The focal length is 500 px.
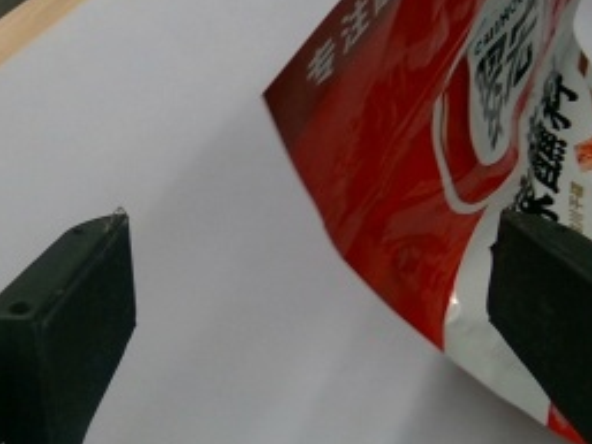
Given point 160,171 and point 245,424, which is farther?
point 160,171

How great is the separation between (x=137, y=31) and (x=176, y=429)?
29.3cm

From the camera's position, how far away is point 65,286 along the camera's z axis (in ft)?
0.237

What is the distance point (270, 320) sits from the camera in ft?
0.775

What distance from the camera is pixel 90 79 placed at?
0.344 metres

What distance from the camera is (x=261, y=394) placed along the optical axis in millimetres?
218

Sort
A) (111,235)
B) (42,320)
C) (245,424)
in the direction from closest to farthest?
(42,320), (111,235), (245,424)

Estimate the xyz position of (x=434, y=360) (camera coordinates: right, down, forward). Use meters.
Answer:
(0.060, 0.060, 0.223)

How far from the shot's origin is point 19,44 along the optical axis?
404 millimetres

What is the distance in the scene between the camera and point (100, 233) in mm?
89

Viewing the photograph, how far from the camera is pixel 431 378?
219 mm

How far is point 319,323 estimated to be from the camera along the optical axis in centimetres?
23.5

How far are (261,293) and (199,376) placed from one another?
0.048m

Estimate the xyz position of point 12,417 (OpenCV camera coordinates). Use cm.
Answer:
(-4.0, 2.7, 6.7)

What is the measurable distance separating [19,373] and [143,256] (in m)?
0.199

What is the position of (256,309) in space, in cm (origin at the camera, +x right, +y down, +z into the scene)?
(-1.9, 4.2, 24.0)

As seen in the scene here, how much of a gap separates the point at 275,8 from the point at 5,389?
36.3 cm

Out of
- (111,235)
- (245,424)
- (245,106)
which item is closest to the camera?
(111,235)

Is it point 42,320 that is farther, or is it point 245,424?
point 245,424

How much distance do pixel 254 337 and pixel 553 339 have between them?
0.542 ft

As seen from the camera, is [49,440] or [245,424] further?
[245,424]

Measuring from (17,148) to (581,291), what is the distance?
0.327 meters

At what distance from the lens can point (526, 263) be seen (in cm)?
8.8
